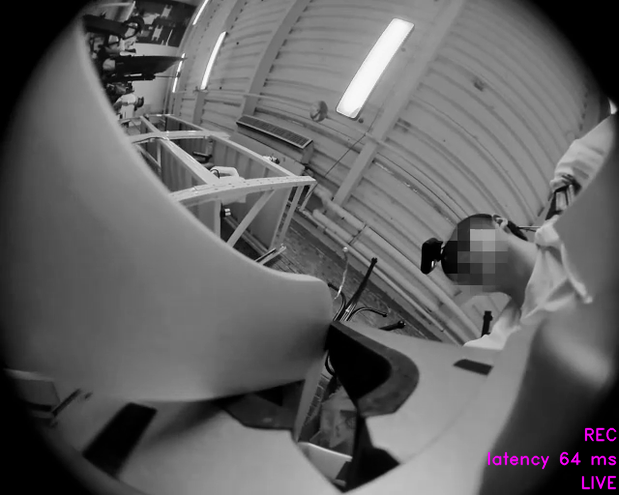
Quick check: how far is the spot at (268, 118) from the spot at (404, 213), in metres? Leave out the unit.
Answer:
2.19
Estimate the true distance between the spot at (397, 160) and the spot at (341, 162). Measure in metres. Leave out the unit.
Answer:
0.60
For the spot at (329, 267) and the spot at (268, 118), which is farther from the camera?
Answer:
spot at (268, 118)
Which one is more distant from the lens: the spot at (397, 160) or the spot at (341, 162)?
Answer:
spot at (341, 162)
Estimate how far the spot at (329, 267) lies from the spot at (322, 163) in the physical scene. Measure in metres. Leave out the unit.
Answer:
1.21
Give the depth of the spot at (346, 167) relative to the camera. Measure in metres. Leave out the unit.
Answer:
1.48
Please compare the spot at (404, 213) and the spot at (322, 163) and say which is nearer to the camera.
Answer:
spot at (404, 213)
